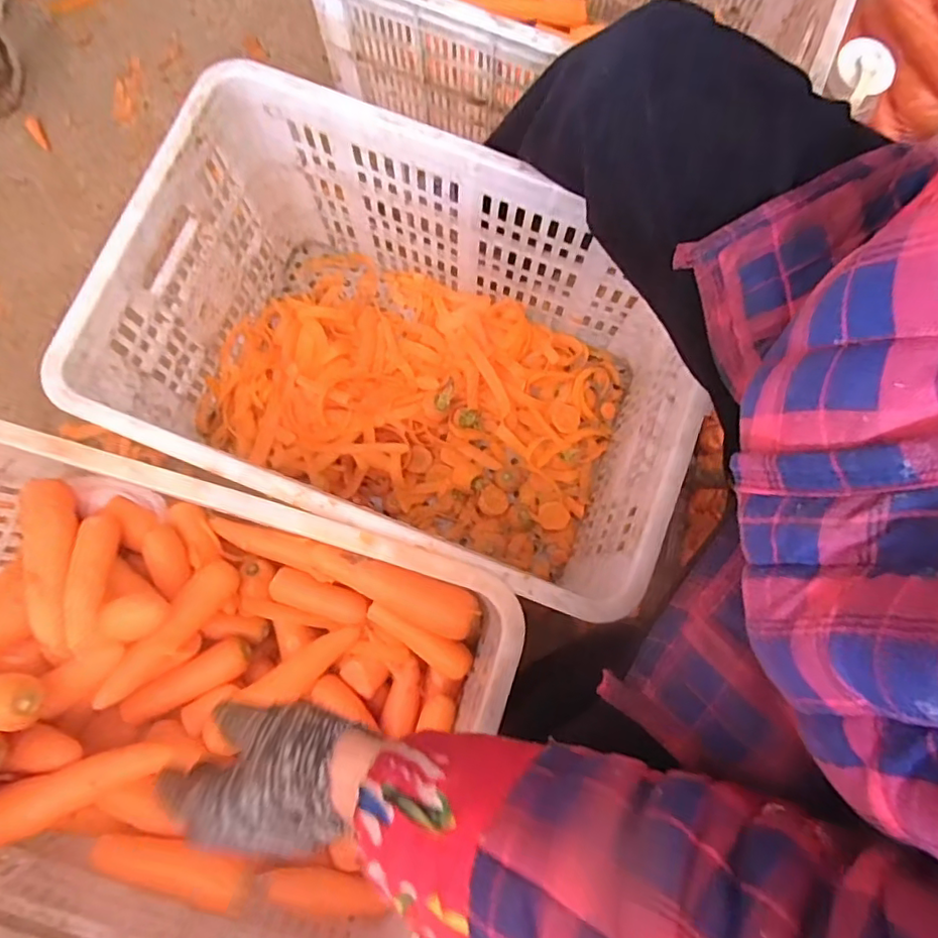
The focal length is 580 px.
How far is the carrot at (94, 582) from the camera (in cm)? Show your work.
Edge pixels: (108, 515), (70, 651)
Physical span ≈ 13.7 cm
Span in the image = √((108 - 70)² + (651 - 515)²) = 141 px
Distance = focal length · physical span / span in the image = 580 · 13.7 / 141 = 56.4 cm
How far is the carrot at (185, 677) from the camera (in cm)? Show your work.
Edge pixels: (120, 715), (249, 650)
Physical span ≈ 14.2 cm
Span in the image = √((249 - 120)² + (715 - 650)²) = 144 px
Distance = focal length · physical span / span in the image = 580 · 14.2 / 144 = 57.2 cm
